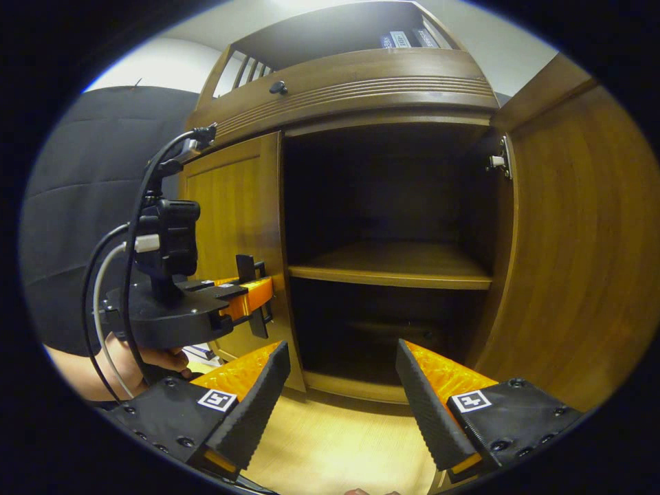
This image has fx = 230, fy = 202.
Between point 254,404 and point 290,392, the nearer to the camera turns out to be point 254,404.
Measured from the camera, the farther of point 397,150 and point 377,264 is point 397,150.
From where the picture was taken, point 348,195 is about 56 cm away.
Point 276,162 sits 27 cm from the camera.
